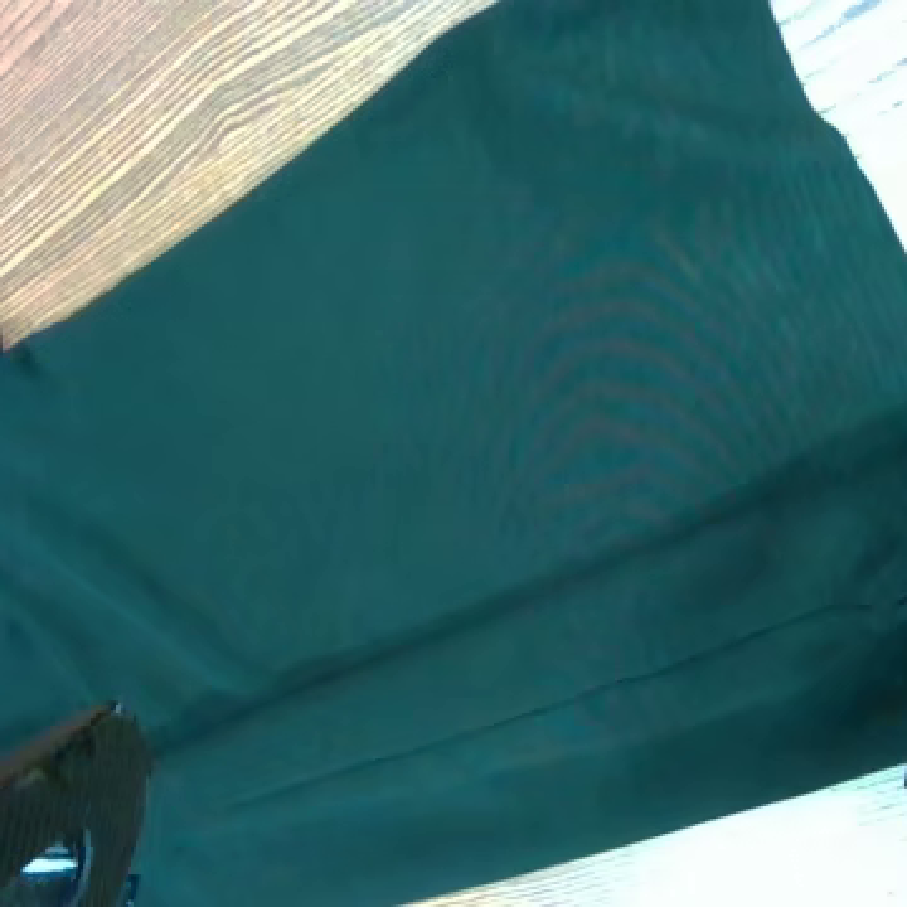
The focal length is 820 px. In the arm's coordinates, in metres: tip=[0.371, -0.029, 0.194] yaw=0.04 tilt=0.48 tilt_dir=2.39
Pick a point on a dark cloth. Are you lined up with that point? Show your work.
Dark cloth: at (492, 492)
Going straight down, the gripper lands at: (728, 500)
Gap right in the picture ≈ -0.089 m
Gap up in the picture ≈ -0.002 m
Picture right, in the arm's axes = (cos(yaw), sin(yaw)) = (cos(0.04), sin(0.04)) = (0.999, 0.040)
Picture up, in the arm's axes = (-sin(yaw), cos(yaw)) = (-0.040, 0.999)
Move = gap right · picture right + gap up · picture up = -0.089 · (0.999, 0.040) + (-0.002) · (-0.040, 0.999) = (-0.089, -0.006) m
Target = tip + move = (0.371, -0.029) + (-0.089, -0.006) = (0.282, -0.035) m
Length of the move = √((-0.089)² + (-0.006)²) = 0.089 m
Lined up (within 0.02 m)? 0.089 ≥ 0.02, so no
